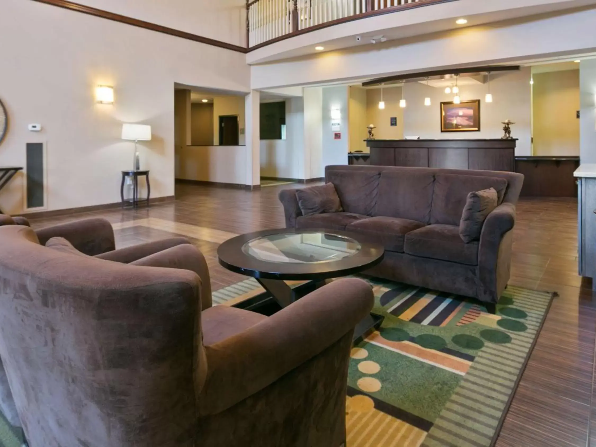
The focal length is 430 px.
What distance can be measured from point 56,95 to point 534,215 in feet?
23.9

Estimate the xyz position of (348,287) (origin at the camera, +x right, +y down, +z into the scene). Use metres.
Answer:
(0.15, 0.19, 1.28)

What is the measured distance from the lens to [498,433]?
61.1 inches

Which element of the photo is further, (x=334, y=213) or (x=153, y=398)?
(x=334, y=213)

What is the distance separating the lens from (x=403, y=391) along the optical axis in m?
1.85

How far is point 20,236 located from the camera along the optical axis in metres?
1.11

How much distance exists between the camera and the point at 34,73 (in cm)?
644

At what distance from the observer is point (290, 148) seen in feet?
39.6

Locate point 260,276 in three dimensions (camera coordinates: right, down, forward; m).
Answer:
(-0.17, 0.24, 2.01)

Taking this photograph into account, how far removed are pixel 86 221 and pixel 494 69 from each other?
670 centimetres

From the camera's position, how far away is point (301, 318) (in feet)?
3.64

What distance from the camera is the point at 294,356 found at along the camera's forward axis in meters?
1.05

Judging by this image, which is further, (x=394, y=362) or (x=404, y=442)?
(x=394, y=362)

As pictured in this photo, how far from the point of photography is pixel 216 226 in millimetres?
5762

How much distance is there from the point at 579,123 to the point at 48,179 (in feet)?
31.6

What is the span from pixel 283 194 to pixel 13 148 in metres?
4.68

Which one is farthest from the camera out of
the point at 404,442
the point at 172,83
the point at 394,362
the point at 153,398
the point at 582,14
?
the point at 172,83

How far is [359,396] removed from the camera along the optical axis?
1.82 meters

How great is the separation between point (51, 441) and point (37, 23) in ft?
23.3

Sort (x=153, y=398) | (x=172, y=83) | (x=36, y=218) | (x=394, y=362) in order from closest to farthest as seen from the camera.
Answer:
(x=153, y=398) → (x=394, y=362) → (x=36, y=218) → (x=172, y=83)

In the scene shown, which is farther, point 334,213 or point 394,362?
point 334,213

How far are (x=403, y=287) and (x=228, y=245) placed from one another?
138cm

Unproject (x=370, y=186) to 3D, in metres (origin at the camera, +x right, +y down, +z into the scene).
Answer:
(0.65, -0.33, 3.81)
